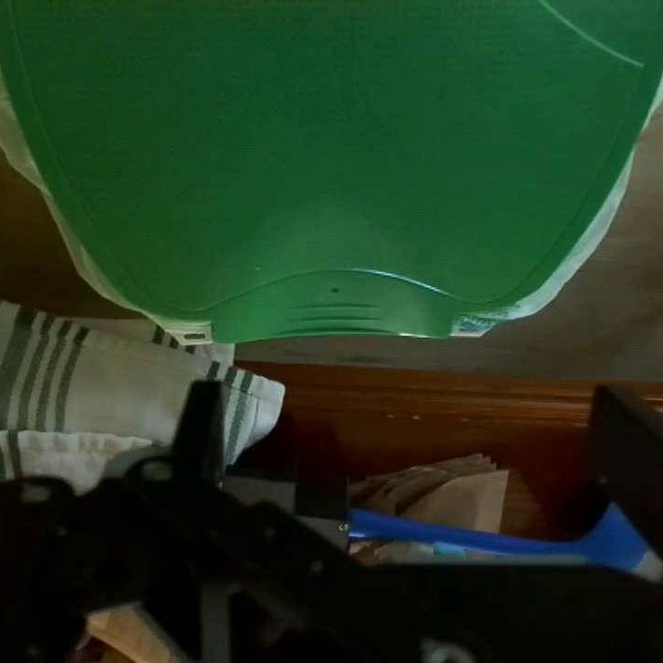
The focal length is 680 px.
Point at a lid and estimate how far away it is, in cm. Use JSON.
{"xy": [329, 164], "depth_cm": 28.4}
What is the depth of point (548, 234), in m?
0.303
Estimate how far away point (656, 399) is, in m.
0.472
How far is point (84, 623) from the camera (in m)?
0.112
